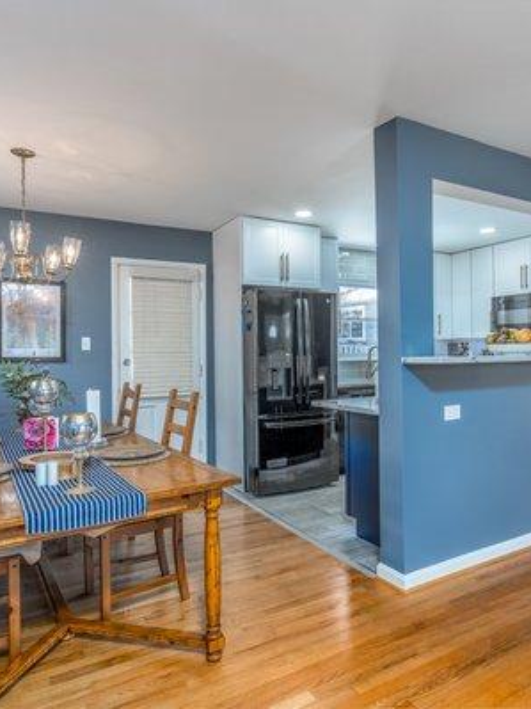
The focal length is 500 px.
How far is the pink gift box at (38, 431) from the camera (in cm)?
254.6
